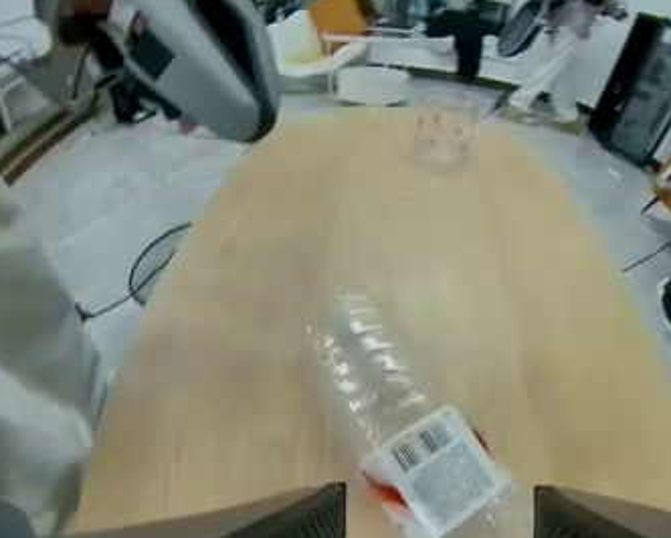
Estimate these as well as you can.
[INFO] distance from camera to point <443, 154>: 42.7 centimetres
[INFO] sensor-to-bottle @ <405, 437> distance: 12.8 centimetres
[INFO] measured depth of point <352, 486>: 16.2 centimetres
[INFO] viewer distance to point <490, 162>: 42.9 centimetres
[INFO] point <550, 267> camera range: 26.8 centimetres
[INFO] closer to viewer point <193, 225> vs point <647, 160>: Point <193, 225>
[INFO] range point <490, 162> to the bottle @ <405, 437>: 43.7 centimetres
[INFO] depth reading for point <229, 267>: 31.2 centimetres
